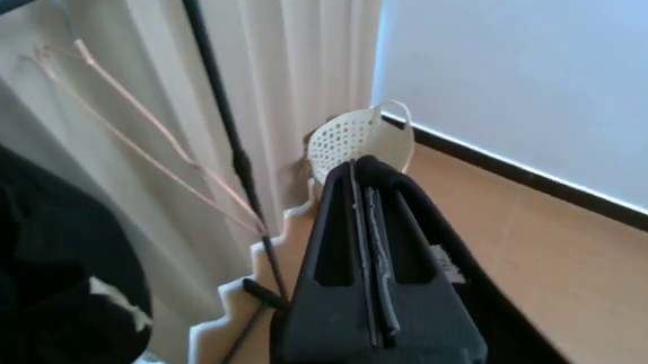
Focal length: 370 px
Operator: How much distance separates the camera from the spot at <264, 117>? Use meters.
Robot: 1.08
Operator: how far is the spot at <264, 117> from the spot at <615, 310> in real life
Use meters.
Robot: 1.35
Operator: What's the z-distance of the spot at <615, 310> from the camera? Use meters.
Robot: 1.23
